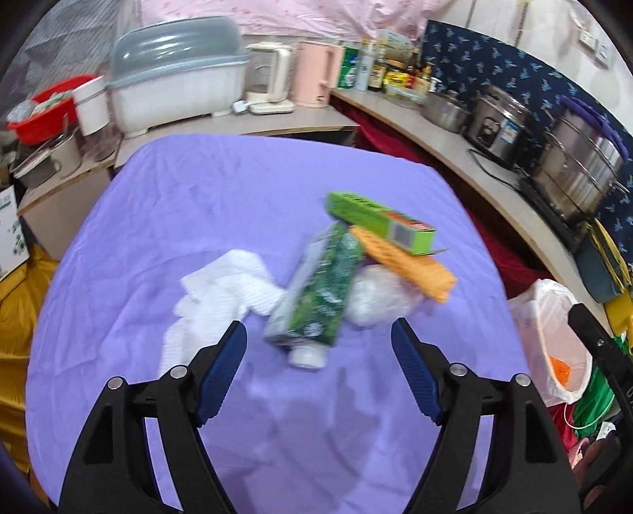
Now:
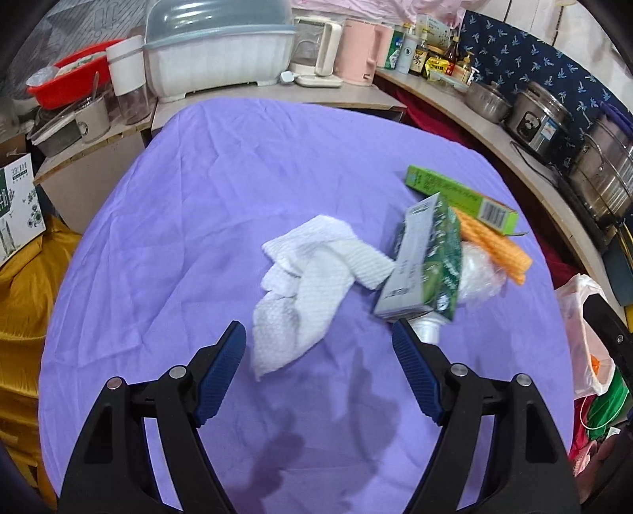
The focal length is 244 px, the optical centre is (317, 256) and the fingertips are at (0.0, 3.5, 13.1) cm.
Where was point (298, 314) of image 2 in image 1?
[194, 336]
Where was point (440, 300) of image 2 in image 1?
[308, 327]
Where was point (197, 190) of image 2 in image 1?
[139, 231]
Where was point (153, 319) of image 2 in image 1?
[105, 337]
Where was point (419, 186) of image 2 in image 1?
[338, 211]
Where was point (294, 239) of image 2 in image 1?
[206, 273]
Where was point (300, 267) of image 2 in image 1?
[200, 298]
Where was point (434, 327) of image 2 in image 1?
[316, 351]
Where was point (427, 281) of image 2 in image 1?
[298, 310]
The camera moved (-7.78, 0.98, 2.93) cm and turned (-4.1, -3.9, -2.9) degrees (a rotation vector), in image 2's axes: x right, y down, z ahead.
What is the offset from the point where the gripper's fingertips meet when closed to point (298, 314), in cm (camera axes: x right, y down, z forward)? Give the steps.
Match in image 1: (194, 336)
Lens distortion: too large to triangulate
Estimated depth ≈ 14.8 cm
Right of the camera = (x - centre x) * depth / focal length = (298 - 317) * 14.8 / 244 = -1.2 cm
Down from the camera = (y - centre y) * depth / focal length = (314 - 256) * 14.8 / 244 = 3.5 cm
From the fingertips = (right, down, depth) - fingertips = (-1.2, 3.5, 14.8) - (0.0, 3.5, 13.1) = (-1.2, 0.0, 1.7) cm
Between the fingers? no
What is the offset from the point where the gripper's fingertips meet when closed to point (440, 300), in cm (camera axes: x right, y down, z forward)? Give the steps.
Match in image 1: (308, 327)
Lens distortion: too large to triangulate
Estimated depth ≈ 14.5 cm
Right of the camera ≈ 8.1 cm
Down from the camera ≈ 2.9 cm
From the fingertips = (right, down, depth) - fingertips = (8.1, 2.9, 14.5) - (0.0, 3.5, 13.1) = (8.1, -0.6, 1.4) cm
Between the fingers? no
